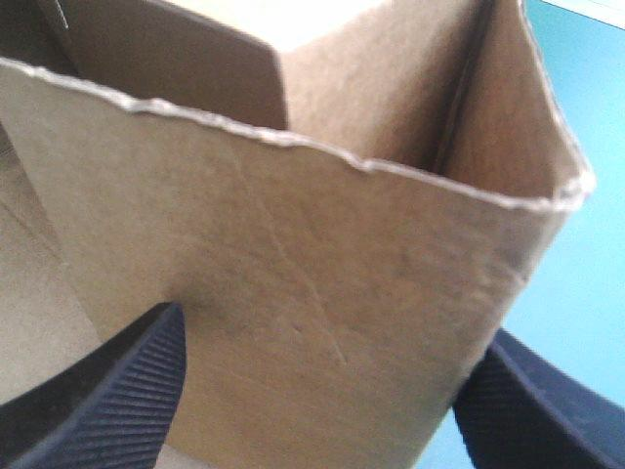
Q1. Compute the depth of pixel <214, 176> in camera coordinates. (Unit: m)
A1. Somewhere near 0.089 m.

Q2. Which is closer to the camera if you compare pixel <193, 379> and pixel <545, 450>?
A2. It's pixel <545, 450>.

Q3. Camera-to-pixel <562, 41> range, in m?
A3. Pixel <562, 41> sits about 0.397 m away.

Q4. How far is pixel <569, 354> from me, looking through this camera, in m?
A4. Maybe 0.241 m.

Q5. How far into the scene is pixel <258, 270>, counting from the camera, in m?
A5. Roughly 0.102 m from the viewpoint.

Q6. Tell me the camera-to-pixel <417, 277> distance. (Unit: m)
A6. Approximately 0.085 m.

